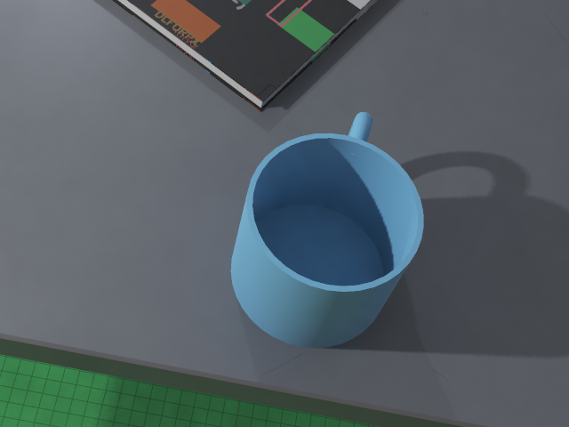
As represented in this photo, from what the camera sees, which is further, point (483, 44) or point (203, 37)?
point (483, 44)

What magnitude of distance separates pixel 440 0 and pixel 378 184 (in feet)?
0.661

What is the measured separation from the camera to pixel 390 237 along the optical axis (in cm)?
52.5

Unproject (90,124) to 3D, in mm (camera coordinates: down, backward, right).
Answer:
(-53, -564, -115)

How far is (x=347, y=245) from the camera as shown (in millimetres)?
547

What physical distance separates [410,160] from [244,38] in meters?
0.129

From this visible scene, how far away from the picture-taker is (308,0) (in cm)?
62.1

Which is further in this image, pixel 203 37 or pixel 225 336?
pixel 203 37

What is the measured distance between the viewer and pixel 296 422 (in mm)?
1459

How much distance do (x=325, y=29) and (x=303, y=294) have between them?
21.8 centimetres

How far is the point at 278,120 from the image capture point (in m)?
0.586

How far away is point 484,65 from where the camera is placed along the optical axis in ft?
2.076

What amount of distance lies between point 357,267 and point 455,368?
7.8 centimetres

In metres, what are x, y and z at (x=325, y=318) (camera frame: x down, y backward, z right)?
(0.053, -0.482, 0.021)

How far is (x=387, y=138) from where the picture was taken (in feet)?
1.942

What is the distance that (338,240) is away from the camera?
547 millimetres

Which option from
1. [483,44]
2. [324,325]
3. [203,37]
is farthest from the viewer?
[483,44]
